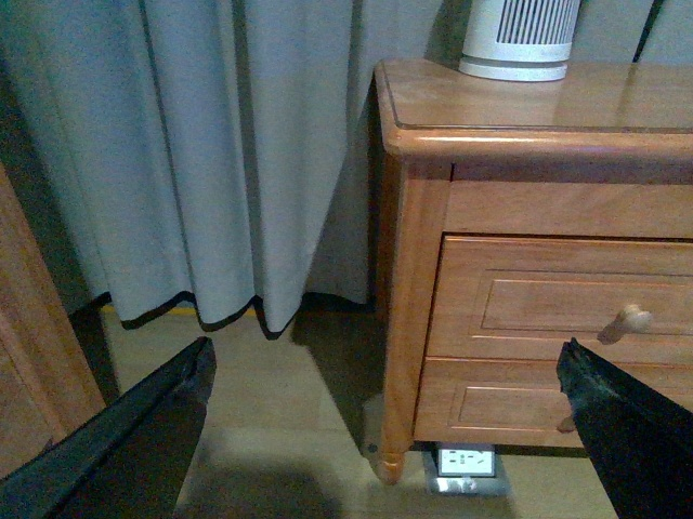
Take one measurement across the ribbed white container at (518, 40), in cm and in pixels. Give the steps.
Physical size: about 11.8 cm
Opposite edges: (465, 40), (572, 40)
Size in pixels = 572 - 465 = 107 px
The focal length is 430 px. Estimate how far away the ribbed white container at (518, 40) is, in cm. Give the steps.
Depth = focal length * physical size / size in pixels = 430 * 11.8 / 107 = 47.4 cm
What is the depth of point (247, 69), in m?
0.639
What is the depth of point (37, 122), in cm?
67.6
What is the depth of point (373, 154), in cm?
71.8
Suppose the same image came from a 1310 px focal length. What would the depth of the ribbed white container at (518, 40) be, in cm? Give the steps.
Depth = focal length * physical size / size in pixels = 1310 * 11.8 / 107 = 144.5 cm
